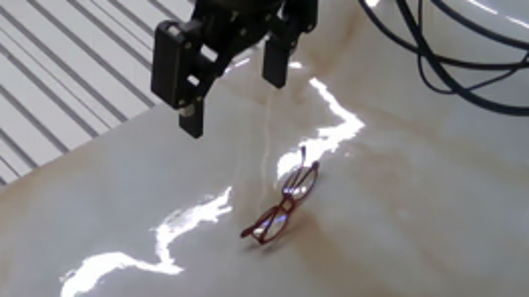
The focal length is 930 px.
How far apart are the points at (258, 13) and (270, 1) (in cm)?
4.1
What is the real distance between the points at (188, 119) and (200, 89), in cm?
3.1
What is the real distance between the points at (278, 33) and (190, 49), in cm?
8.7
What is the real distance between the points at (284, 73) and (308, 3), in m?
0.062
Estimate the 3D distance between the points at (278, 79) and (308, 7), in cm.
6.6
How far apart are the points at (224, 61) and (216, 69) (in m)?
0.008
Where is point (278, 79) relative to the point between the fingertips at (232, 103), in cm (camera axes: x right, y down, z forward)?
3.8, -2.2, 0.9
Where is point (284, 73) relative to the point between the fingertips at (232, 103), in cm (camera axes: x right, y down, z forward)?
4.2, -2.5, 0.3
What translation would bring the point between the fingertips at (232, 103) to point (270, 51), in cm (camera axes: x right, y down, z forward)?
3.1, -4.2, -0.1
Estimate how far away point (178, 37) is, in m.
0.639
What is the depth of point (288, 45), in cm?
73.0
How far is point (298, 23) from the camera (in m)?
0.733
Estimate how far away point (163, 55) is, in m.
0.658
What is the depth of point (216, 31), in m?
0.660
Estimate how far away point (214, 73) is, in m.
0.680
